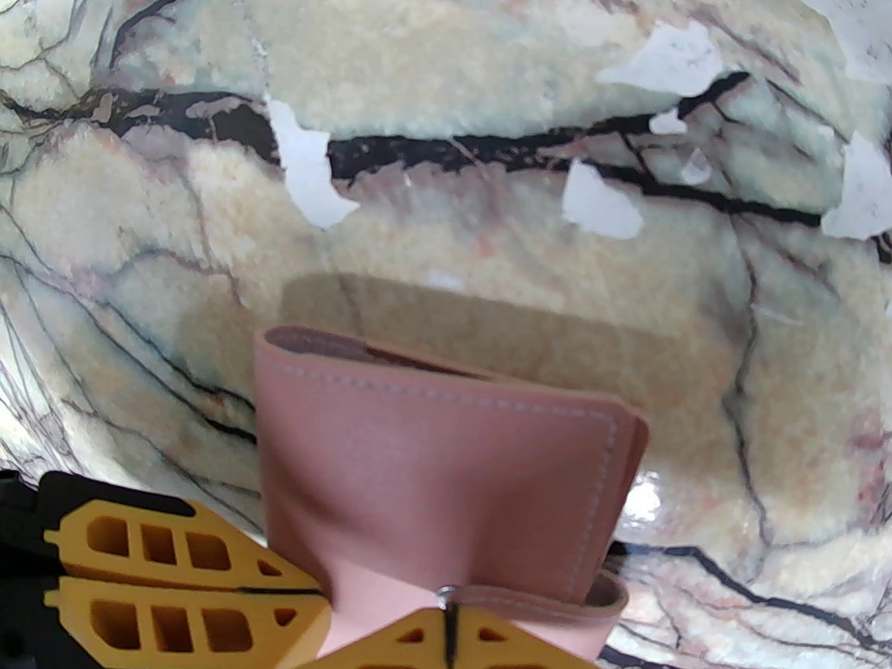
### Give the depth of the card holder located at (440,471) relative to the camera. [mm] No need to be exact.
The depth is 91 mm.

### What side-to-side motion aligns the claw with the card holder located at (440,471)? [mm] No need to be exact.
From here, 5 mm left.

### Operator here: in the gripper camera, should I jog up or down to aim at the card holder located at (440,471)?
Up in the wrist-cam view.

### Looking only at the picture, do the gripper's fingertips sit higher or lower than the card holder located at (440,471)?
The gripper's fingertips are lower in the picture.

